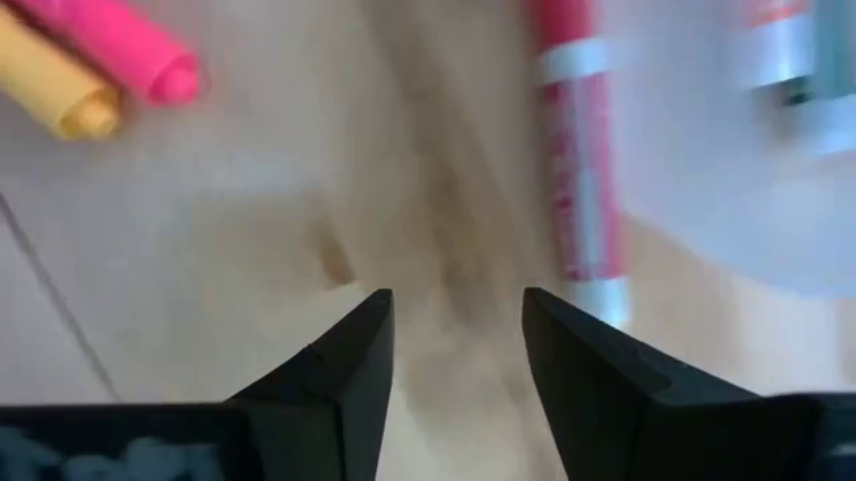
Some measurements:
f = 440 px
<question>Quick check: fingertips to the red marker @ (x=575, y=161), along the approach axis, how far? [centimeters] Use a full sentence.</question>
<answer>The fingertips would draw level with the red marker @ (x=575, y=161) after a forward move of 4.3 centimetres.</answer>
<question>Relative to the hand, does the red marker @ (x=575, y=161) fall on the left or right? Use a full sentence.</question>
<answer>Compared with the jaws, the red marker @ (x=575, y=161) is off to the right.</answer>
